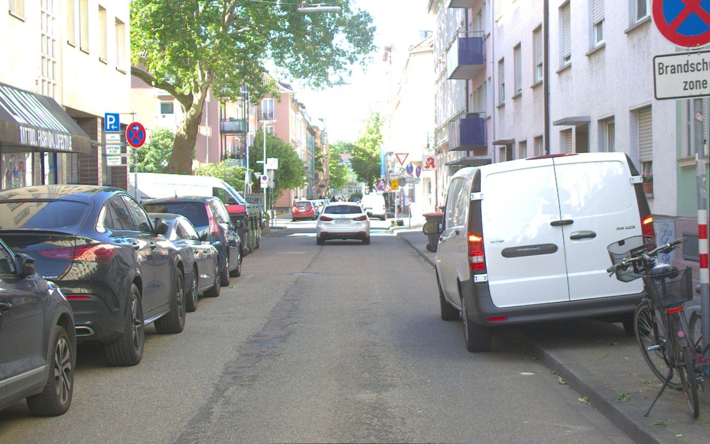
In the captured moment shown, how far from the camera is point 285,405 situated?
9292 millimetres

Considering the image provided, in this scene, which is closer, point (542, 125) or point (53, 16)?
point (53, 16)

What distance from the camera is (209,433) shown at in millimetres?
8315

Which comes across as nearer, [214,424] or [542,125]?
[214,424]

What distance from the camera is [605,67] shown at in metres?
24.4

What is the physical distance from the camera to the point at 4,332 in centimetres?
751

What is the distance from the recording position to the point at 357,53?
61.9m

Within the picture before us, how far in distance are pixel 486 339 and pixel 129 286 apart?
3.65m

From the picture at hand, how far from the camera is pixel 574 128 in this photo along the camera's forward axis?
2822 centimetres

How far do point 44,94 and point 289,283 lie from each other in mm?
6552

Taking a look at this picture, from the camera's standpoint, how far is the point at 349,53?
62.4 metres

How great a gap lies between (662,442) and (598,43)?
18.3 metres

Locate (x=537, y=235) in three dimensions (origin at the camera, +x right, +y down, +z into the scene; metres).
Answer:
(1.73, 0.17, 11.91)

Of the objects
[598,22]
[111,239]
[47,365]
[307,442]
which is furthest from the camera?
[598,22]

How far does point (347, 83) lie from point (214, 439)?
57.2m

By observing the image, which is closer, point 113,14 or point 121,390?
point 121,390

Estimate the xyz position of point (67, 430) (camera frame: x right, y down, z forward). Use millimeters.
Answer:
(-1912, 1412, 8485)

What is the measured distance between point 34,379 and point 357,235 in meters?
34.1

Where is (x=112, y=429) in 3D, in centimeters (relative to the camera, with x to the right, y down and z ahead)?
(-160, 140, 842)

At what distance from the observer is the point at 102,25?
3291 cm

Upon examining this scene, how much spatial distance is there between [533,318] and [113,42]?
25.3 meters

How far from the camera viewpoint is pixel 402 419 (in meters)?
8.97

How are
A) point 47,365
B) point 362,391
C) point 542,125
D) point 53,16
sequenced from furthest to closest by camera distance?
1. point 542,125
2. point 53,16
3. point 362,391
4. point 47,365
